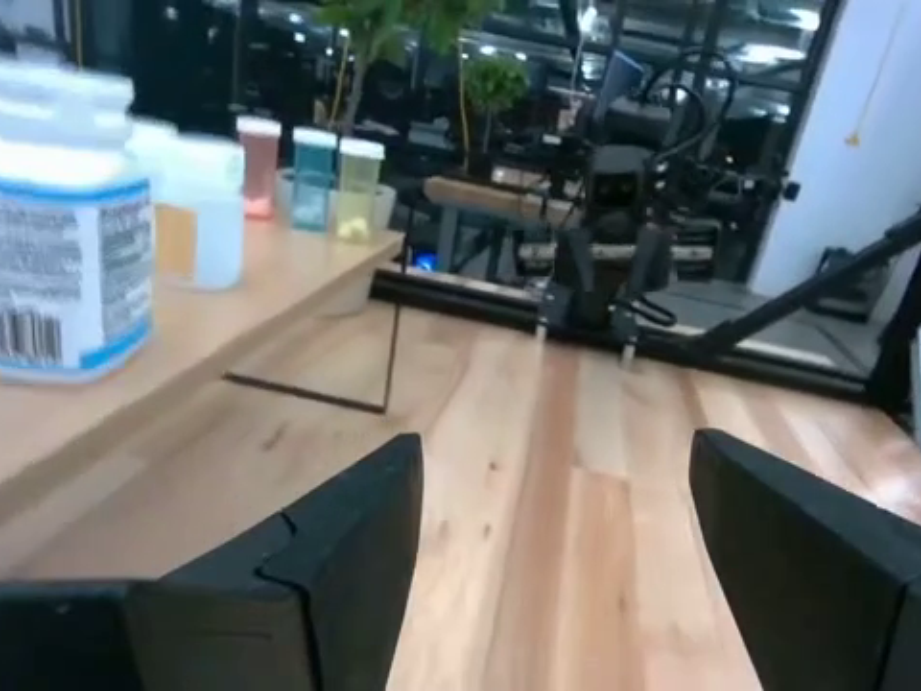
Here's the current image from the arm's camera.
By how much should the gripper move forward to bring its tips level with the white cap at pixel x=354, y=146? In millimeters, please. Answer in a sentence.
Looking down the gripper's axis, the fingertips are behind the white cap at pixel x=354, y=146 by 306 millimeters.
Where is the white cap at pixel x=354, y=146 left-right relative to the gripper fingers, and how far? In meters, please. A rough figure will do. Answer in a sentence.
To line the gripper up with the white cap at pixel x=354, y=146, it needs to move 0.10 meters to the left.
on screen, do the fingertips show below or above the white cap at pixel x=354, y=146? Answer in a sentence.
In the frame, the fingertips are below the white cap at pixel x=354, y=146.
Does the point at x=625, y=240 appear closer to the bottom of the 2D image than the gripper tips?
No.
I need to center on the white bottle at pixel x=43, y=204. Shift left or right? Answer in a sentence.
Relative to my fingers, the white bottle at pixel x=43, y=204 is on my left.
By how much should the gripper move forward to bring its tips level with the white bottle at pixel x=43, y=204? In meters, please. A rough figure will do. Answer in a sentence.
Ignoring sideways offset, the white bottle at pixel x=43, y=204 is ahead of the fingertips along the gripper's pointing direction by 0.06 meters.
